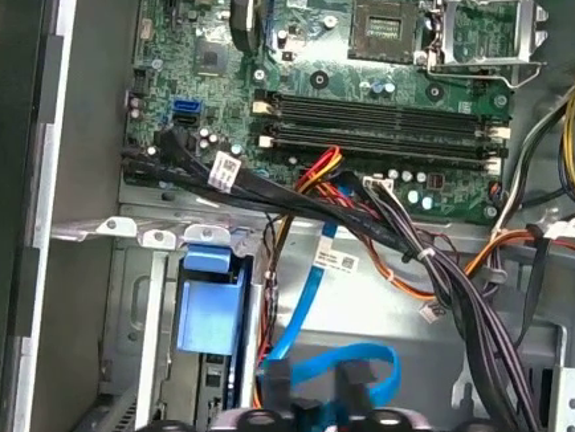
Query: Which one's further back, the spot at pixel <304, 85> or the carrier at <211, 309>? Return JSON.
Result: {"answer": "spot at pixel <304, 85>"}
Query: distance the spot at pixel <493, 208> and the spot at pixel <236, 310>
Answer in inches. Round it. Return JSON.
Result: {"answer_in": 8}
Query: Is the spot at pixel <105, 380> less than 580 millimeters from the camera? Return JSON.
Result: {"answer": true}
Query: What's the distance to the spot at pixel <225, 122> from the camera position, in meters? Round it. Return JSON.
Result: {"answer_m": 0.34}
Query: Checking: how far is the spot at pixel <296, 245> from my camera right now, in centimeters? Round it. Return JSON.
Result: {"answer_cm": 36}
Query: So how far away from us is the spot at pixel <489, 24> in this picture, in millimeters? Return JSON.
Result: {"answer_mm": 338}
